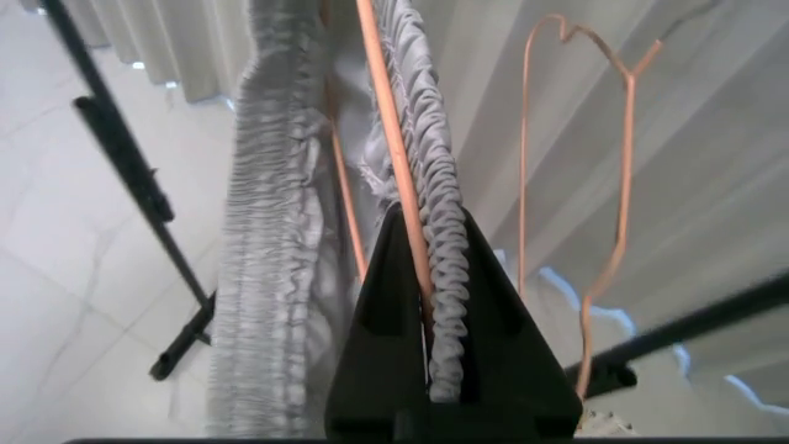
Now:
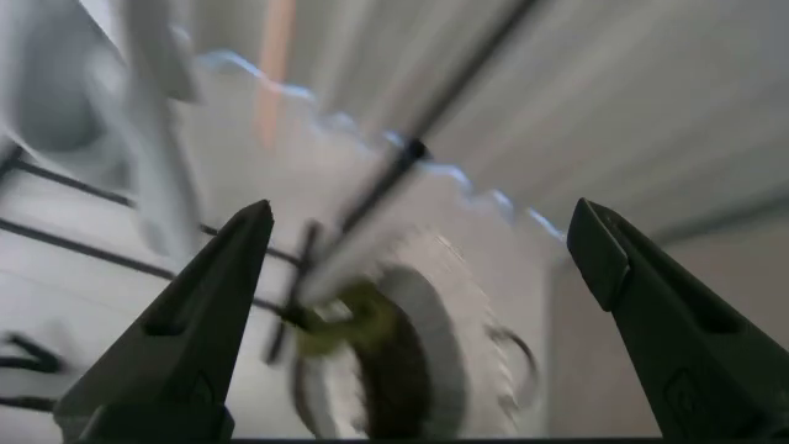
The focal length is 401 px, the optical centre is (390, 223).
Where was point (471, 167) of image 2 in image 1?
[639, 313]
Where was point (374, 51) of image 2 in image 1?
[535, 200]
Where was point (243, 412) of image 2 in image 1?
out of view
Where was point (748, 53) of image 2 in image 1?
out of view
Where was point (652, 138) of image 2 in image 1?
out of view
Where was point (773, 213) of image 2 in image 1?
out of view
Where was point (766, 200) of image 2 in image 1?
out of view
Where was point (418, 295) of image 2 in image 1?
out of view
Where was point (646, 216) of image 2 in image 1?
out of view
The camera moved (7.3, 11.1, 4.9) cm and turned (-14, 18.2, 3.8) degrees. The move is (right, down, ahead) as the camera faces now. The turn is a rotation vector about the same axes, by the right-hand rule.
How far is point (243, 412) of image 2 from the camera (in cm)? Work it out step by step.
Match in image 1: out of view, so can't triangulate
Depth ≈ 97.2 cm
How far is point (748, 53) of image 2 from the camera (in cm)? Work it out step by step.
Match in image 1: out of view, so can't triangulate
Depth ≈ 84.6 cm
